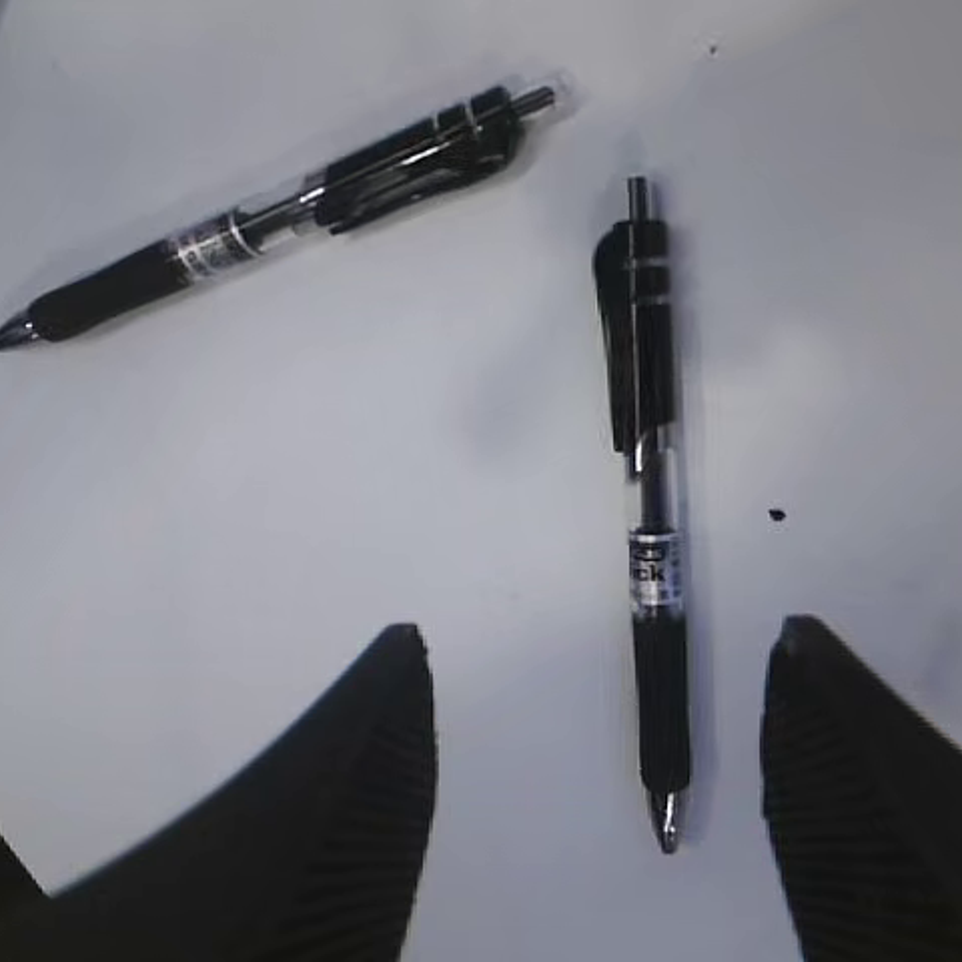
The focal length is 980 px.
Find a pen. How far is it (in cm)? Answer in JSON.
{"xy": [447, 151], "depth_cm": 20.7}
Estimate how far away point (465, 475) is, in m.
0.23
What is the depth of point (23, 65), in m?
0.23
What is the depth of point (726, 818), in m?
0.22
